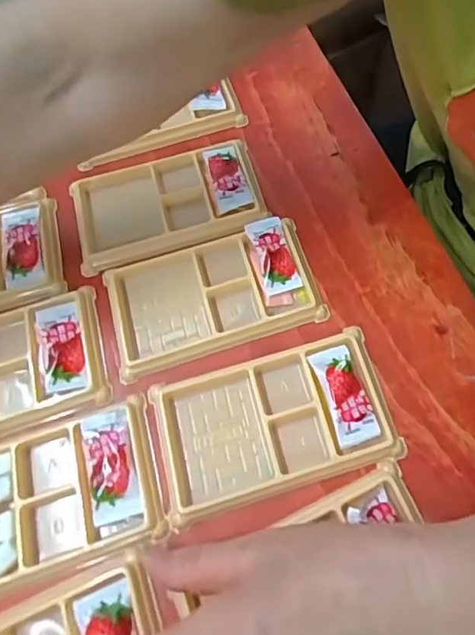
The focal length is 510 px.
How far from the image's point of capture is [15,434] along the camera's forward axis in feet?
1.096

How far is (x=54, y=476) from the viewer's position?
13.08 inches

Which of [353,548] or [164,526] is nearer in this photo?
[353,548]

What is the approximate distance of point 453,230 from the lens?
1.344 feet

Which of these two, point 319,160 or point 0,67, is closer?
point 0,67

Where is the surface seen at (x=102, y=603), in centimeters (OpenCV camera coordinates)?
(-6.7, 14.0, 29.7)

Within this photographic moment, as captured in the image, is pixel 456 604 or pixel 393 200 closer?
pixel 456 604

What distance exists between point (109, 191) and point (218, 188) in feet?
0.298

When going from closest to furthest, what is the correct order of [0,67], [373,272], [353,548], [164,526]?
[0,67] < [353,548] < [164,526] < [373,272]

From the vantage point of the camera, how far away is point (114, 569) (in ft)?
1.003

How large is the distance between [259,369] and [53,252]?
0.170 m

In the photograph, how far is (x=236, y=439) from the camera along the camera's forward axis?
330 mm

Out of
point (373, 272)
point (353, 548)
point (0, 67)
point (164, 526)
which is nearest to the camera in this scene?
point (0, 67)

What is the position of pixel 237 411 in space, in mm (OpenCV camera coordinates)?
(1, 55, 334)

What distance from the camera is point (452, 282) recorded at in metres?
0.346

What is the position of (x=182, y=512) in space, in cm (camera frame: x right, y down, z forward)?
(-2.9, 10.4, 31.2)

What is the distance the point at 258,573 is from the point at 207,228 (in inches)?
8.26

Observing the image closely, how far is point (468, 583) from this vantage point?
0.242m

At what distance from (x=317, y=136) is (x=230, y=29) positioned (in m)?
0.198

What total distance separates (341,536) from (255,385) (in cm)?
9.9

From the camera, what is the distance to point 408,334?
34.1 cm

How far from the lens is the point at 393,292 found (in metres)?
0.350

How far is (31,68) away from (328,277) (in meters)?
0.225
